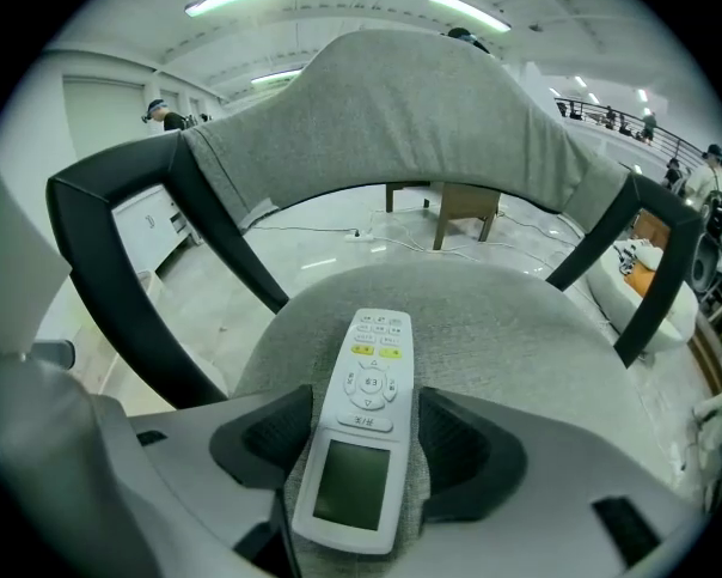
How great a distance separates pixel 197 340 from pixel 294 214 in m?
1.571

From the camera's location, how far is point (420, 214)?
154.4 cm

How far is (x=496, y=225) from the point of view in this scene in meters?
1.350

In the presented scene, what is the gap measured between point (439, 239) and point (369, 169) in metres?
0.935

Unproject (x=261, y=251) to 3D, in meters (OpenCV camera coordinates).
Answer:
(-0.762, -0.291, 1.288)

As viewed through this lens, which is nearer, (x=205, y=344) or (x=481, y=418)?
(x=481, y=418)

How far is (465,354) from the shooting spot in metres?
0.131

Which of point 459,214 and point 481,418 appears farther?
point 459,214

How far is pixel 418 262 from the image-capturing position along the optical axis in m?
0.243

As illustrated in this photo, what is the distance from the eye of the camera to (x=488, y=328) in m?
0.149

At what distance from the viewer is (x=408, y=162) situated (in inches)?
9.64

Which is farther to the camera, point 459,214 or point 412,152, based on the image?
point 459,214

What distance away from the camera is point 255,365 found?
0.480 ft

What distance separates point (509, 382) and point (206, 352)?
101.7cm

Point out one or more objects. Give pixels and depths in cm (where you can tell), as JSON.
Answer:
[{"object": "white remote", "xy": [363, 430], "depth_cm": 9.5}, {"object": "grey chair seat", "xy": [533, 334]}]

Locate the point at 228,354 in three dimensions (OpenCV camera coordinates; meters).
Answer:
(-0.566, 0.272, 0.648)

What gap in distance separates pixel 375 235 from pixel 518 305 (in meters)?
1.192

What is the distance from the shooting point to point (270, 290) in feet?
0.730
